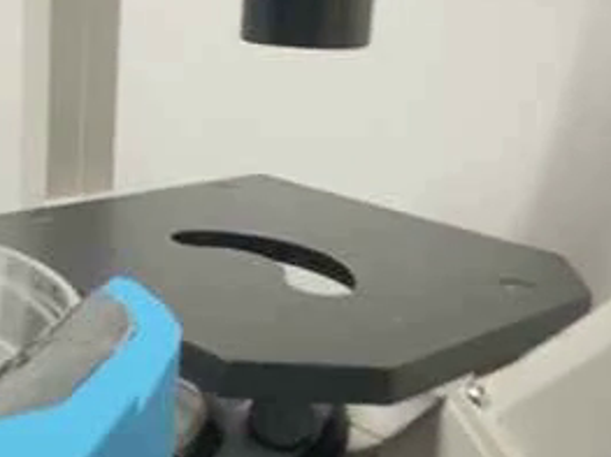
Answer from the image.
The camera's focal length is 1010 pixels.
Query: Find the real distance, not the image one, between the stage at (379, 284) and the spot at (354, 263). Roughly is fine. Tell me briefly.
Result: Approximately 22 mm.
Query: Which of the spot at (200, 312) and the spot at (591, 40) is at the front, depth-wise? Tell me briefly.
Result: The nearer one is the spot at (200, 312).
Query: Tell me the distance from the camera to the stage at (379, 284). Roughly is fine. Tell me briefly.
Result: Approximately 353 mm.
Query: Say the depth of the spot at (354, 263). Roughly is fine. Tell me briefly.
Result: 374 mm.
Query: Tell me the distance from the camera to the spot at (233, 448). Roughly is fine. Tell me briefly.
Result: The spot at (233, 448) sits about 360 mm away.
Query: How far would I have to move to get from the spot at (333, 421) to the spot at (184, 451) in a straight line? Roughly is fine. Tell me briefly.
Result: Just about 56 mm.
Query: The spot at (200, 312) to the spot at (110, 228), how far? Roughly is fine. Tell me briefly.
Result: Just about 95 mm.
